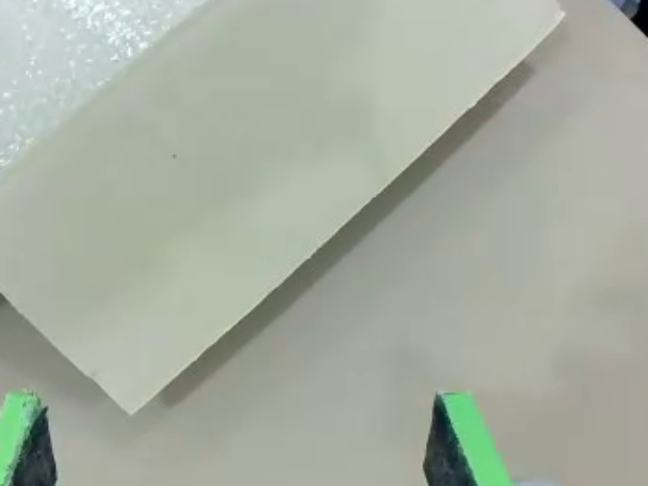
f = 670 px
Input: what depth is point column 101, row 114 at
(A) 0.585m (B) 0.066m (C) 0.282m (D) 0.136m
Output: (C)
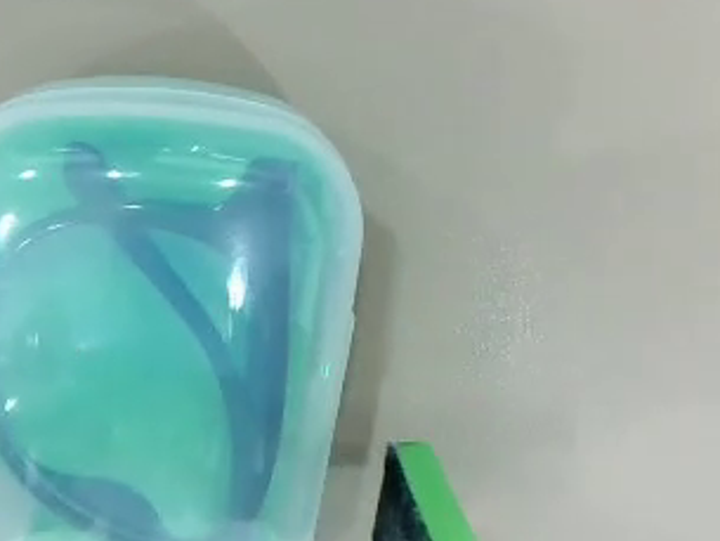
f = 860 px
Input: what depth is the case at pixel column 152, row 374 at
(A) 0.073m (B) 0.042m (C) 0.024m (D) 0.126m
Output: (D)
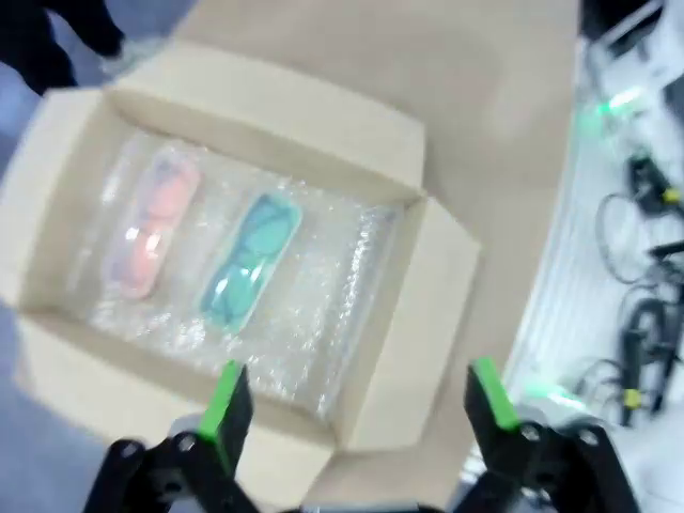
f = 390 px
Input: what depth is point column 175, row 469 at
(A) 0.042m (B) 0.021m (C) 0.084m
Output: (C)
